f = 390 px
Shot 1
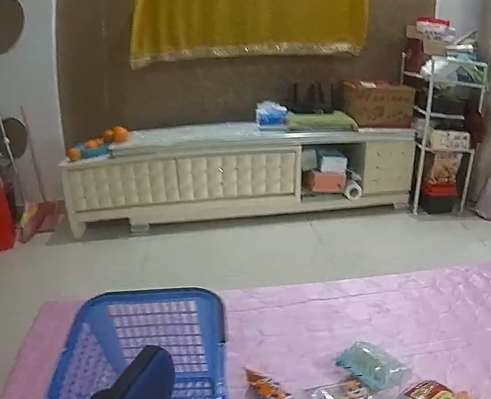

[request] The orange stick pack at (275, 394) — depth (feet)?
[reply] 1.3 feet
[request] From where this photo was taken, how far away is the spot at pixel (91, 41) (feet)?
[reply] 5.5 feet
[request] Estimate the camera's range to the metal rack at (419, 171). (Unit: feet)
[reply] 5.5 feet
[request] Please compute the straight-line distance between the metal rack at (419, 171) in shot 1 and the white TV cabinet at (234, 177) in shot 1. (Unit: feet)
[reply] 2.8 feet
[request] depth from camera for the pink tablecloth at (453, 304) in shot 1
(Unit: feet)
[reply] 1.7 feet
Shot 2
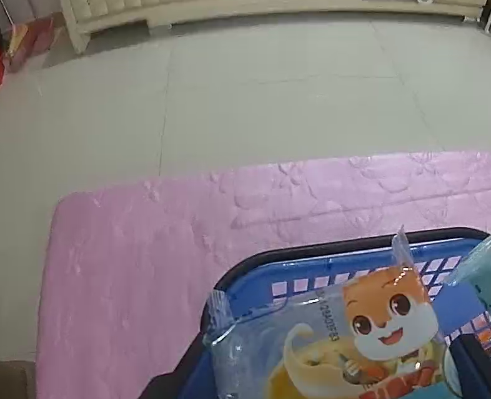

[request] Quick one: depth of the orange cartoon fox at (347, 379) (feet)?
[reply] 0.3 feet
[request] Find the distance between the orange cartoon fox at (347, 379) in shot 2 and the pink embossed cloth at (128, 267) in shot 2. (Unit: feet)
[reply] 0.9 feet
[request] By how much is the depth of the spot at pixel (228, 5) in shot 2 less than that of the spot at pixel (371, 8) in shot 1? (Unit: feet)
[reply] 1.5 feet
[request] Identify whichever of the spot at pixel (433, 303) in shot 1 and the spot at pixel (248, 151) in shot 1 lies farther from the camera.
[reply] the spot at pixel (248, 151) in shot 1
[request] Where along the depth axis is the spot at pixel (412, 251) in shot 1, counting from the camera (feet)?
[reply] 4.8 feet
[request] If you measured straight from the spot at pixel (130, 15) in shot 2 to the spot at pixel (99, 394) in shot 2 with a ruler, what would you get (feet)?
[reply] 4.3 feet
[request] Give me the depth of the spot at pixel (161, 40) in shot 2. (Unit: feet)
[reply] 4.2 feet
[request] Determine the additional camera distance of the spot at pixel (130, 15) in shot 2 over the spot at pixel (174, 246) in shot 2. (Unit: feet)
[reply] 2.9 feet
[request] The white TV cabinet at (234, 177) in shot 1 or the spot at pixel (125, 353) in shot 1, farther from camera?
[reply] the white TV cabinet at (234, 177) in shot 1
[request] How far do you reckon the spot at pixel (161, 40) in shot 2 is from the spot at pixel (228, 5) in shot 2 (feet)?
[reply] 0.9 feet
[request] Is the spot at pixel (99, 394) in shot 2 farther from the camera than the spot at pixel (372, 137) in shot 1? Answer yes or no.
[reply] no
